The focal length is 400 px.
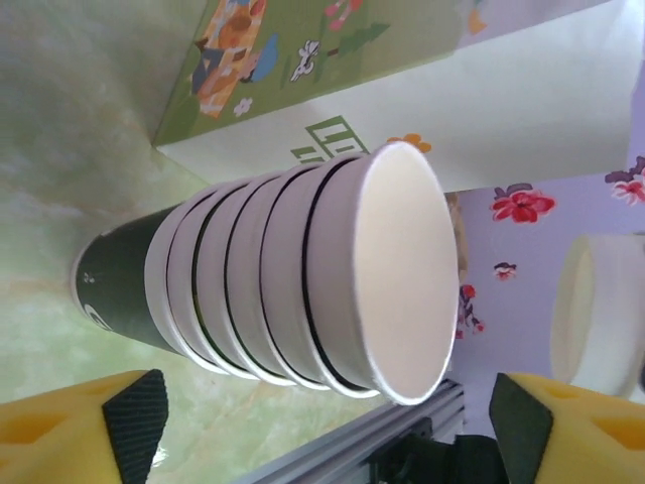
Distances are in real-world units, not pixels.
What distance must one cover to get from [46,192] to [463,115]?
226 millimetres

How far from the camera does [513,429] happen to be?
8.4 cm

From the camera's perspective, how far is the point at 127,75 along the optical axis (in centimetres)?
26.1

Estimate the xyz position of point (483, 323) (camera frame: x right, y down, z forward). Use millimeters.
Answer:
(335, 170, 823)

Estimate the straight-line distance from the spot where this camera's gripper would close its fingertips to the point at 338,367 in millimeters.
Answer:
22

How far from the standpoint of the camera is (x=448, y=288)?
0.17m

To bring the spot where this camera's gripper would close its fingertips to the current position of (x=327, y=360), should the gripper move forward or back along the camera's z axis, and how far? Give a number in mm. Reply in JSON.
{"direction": "forward", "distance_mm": 22}

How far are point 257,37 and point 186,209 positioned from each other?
0.15m

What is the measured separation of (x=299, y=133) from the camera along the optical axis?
0.23m

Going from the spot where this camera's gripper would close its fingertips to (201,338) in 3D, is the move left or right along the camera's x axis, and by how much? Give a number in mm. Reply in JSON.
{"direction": "left", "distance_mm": 46}

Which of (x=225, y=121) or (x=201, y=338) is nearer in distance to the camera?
(x=201, y=338)

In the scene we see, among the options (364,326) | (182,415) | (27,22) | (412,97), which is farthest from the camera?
(182,415)

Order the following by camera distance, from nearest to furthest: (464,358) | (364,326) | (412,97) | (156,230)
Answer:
(364,326), (156,230), (412,97), (464,358)

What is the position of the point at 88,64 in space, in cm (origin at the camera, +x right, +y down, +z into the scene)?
(-14.4, -10.9, 24.0)

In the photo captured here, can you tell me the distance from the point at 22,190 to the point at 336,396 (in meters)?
0.35

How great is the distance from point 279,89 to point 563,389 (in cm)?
19.6

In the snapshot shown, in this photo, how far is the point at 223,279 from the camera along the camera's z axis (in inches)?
5.22

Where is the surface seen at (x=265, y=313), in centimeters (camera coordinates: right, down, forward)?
(-1.8, 2.2, 12.2)

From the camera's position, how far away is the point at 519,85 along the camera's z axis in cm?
17.3

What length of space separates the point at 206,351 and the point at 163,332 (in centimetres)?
2.5

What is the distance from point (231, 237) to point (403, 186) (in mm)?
66

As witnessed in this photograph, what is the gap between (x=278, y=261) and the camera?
11.8cm

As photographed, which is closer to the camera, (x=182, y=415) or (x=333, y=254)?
(x=333, y=254)

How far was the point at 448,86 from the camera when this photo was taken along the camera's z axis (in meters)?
0.18

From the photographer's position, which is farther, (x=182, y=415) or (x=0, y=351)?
(x=182, y=415)

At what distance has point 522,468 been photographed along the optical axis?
0.08 meters

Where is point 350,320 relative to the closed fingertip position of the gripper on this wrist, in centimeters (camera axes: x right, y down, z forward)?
(0.6, -0.9, 0.9)
